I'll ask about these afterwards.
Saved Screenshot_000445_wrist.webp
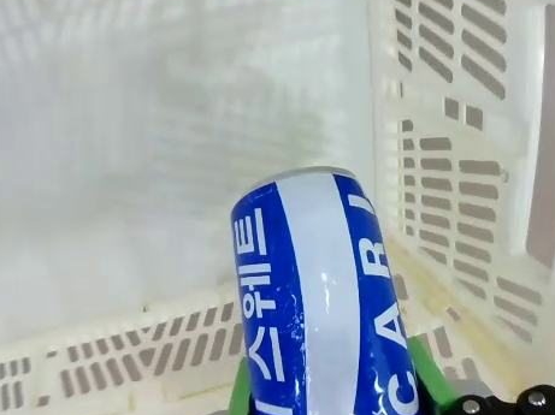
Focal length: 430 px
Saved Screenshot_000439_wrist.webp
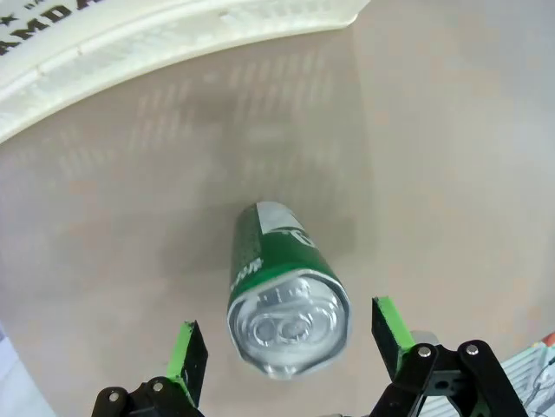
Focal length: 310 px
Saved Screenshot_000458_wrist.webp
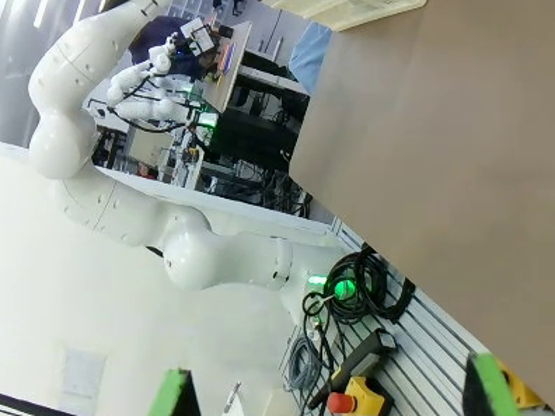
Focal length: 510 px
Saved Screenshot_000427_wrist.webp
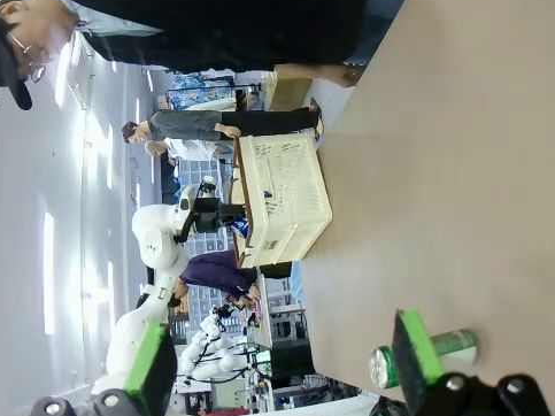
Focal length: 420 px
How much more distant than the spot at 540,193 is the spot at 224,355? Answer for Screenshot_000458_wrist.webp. About 36.2 inches further away.
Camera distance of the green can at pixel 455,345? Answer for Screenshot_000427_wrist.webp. The camera is 17.7 inches from the green can at pixel 455,345.
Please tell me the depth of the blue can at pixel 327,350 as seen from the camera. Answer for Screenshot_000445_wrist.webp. 4.3 inches or so.
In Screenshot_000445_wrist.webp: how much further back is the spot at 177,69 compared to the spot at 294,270 It's 4.6 inches deeper.
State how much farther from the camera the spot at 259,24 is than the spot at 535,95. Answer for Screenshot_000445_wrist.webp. By about 3.8 inches.
